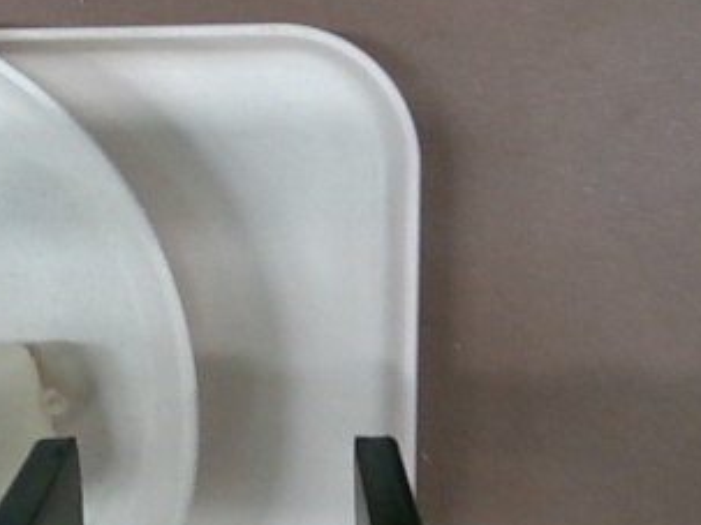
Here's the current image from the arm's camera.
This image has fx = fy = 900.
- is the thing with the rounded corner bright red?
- No, it's white or off-white.
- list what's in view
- tray, round plate, pale item on the plate, gripper fingers, brown surface
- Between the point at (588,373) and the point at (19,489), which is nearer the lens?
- The point at (19,489)
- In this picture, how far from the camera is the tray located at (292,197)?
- 9.0 inches
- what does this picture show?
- A wrist camera view of a round white plate with a pale item on it, resting on an off-white tray on a brown surface, with two dark gripper fingertips at the bottom.
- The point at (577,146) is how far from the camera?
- 8.9 inches
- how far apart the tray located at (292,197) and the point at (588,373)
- 3.4 inches
